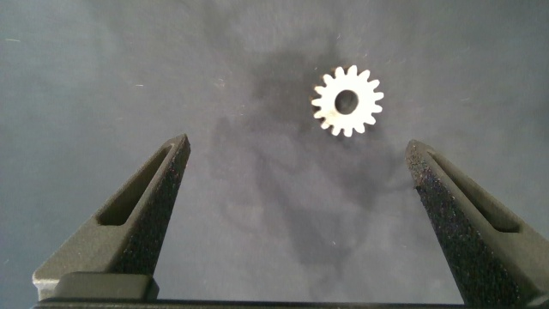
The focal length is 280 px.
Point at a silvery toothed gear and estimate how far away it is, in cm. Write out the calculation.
Location: (352, 81)
Endpoints: (337, 68), (356, 131)
Apparent span = √((356 - 337)² + (131 - 68)²) = 66 px
Real span ≈ 4.0 cm
Depth = focal length × real span / apparent span = 280 × 4.0 / 66 = 17.0 cm
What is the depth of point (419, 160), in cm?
11.1
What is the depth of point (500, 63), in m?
0.183
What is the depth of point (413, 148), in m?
0.118
